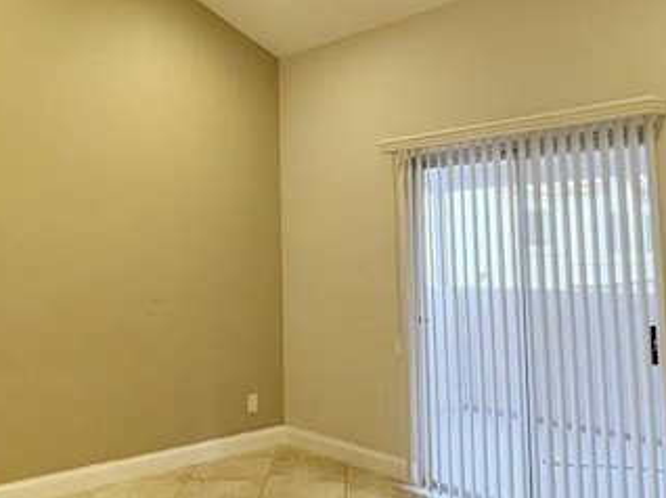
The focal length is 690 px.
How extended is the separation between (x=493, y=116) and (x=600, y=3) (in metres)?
0.83

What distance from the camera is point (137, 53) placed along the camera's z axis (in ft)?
15.1

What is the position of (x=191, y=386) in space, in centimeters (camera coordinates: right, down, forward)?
(-101, 95, 490)

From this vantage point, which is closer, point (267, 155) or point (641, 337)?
point (641, 337)

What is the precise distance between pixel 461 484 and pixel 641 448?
1126mm

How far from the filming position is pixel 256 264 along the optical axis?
17.4 ft

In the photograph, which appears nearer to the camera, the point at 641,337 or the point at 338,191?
the point at 641,337

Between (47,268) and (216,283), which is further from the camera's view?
(216,283)

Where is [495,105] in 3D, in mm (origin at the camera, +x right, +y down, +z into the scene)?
(950, -860, 4111)

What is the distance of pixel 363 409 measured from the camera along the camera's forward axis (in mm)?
4916

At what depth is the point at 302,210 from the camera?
5326 millimetres

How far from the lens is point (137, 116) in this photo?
4588 mm

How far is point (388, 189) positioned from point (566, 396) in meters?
1.68

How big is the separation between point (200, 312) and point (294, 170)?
1.33 m

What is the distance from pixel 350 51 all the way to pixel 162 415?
2.89m

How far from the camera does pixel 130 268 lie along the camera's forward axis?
4567 mm

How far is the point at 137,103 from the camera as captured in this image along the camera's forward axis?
459 cm

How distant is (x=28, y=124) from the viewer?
404 centimetres

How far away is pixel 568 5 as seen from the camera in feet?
12.4

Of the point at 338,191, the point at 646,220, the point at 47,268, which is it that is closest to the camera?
the point at 646,220

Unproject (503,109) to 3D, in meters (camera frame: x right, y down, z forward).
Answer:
(0.99, -0.83, 4.07)

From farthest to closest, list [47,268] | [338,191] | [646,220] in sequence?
[338,191]
[47,268]
[646,220]

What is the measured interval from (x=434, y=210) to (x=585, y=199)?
0.99m
